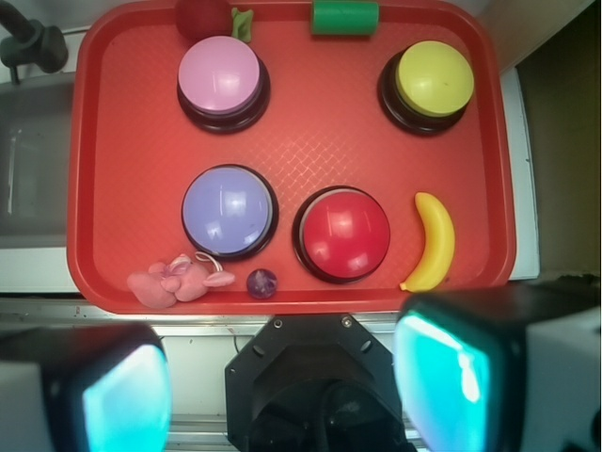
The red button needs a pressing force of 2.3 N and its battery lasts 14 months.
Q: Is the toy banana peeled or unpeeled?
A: The toy banana is unpeeled.
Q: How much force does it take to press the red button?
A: 2.3 N
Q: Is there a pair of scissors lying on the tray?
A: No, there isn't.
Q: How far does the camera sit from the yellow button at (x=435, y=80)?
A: 261 millimeters
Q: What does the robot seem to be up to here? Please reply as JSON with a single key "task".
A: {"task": "pressing buttons or handling small toys on a tray"}
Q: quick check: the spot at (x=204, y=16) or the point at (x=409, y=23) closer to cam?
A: the spot at (x=204, y=16)
